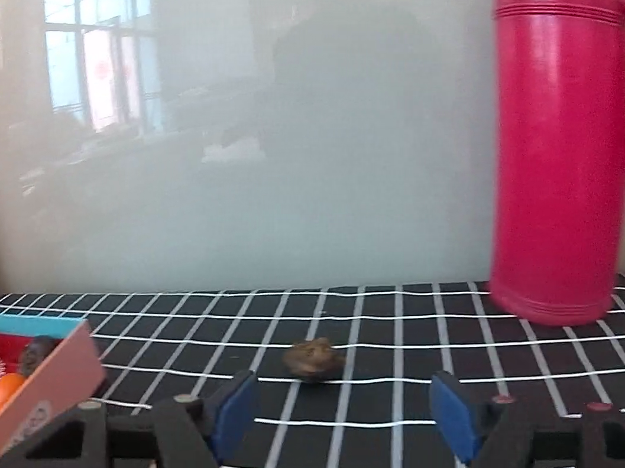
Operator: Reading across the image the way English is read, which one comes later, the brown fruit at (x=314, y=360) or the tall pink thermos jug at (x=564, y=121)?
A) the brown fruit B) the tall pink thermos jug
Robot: B) the tall pink thermos jug
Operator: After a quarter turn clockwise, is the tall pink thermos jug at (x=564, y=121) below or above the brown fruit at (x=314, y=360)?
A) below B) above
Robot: A) below
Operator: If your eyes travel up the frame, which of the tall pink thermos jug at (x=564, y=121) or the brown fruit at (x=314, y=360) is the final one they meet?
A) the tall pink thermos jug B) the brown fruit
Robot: A) the tall pink thermos jug
